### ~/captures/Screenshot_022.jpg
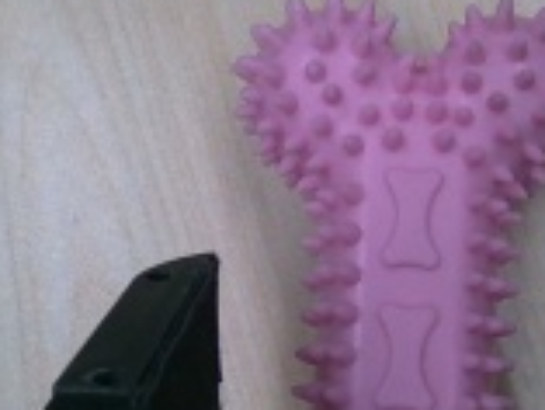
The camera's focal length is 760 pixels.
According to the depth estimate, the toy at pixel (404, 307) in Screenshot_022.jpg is 0.108 metres from the camera.
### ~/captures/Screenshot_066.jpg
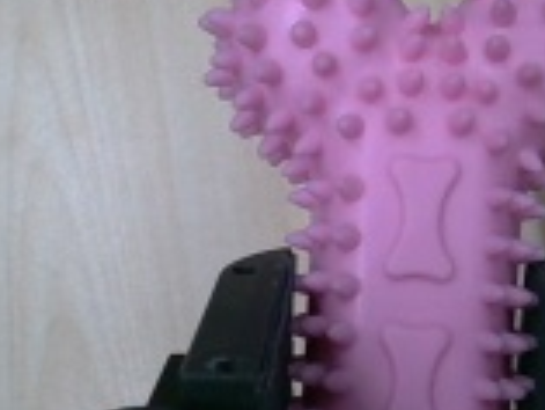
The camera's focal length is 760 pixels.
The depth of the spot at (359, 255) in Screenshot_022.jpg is 0.112 metres.
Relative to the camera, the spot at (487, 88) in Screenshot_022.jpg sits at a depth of 0.115 metres.
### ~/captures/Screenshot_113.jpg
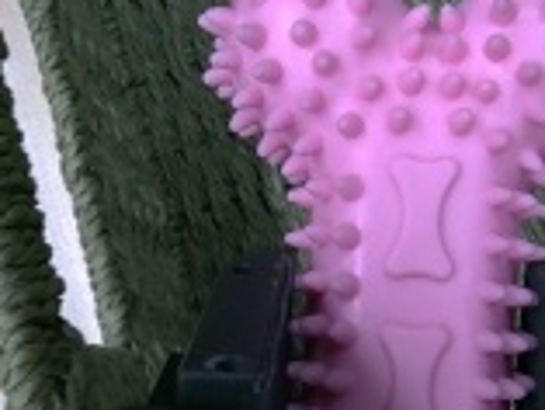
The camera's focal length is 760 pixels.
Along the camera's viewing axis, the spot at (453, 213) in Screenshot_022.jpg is 0.112 metres out.
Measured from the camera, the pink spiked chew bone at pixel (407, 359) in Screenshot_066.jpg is 0.077 metres away.
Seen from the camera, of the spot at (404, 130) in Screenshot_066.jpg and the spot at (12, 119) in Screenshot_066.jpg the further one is the spot at (12, 119) in Screenshot_066.jpg.
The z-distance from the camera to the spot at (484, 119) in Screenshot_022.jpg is 0.114 metres.
